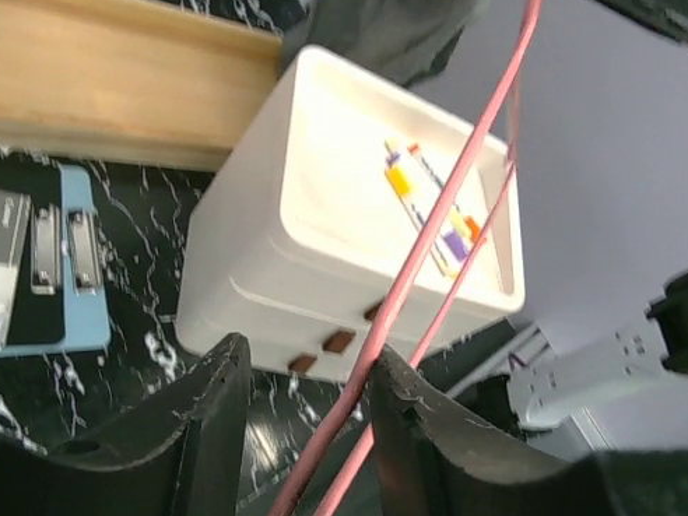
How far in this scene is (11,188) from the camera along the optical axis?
1.840ft

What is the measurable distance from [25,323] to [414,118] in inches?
16.96

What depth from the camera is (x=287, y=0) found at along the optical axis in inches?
40.29

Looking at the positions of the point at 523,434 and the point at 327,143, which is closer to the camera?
the point at 327,143

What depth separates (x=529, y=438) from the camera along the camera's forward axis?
2.120ft

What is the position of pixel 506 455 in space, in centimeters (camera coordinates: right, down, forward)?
(2.1, 2.5, 7.0)

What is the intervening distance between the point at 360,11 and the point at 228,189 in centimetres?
43.3

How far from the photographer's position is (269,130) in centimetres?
49.8

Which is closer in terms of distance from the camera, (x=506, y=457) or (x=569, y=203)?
(x=506, y=457)

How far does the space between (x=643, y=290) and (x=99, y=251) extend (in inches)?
29.96

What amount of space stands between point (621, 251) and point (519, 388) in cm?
34.3

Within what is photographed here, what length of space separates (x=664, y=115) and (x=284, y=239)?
60.2cm

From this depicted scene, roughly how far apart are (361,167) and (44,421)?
37.4 cm

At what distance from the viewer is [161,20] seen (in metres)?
0.76

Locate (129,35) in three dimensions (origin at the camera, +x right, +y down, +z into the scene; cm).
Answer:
(-29.8, -30.8, 74.8)

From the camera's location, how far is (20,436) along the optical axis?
0.46 metres

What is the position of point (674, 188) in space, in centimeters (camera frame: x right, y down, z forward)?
(45.2, -9.5, 76.4)

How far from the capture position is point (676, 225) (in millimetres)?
776

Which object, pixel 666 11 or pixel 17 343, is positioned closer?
pixel 666 11

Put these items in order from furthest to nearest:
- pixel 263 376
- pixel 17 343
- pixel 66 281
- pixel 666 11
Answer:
pixel 263 376, pixel 66 281, pixel 17 343, pixel 666 11

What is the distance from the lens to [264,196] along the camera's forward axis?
17.99 inches

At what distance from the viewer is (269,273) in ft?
1.49

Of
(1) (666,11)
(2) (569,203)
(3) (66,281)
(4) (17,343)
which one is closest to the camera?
(1) (666,11)
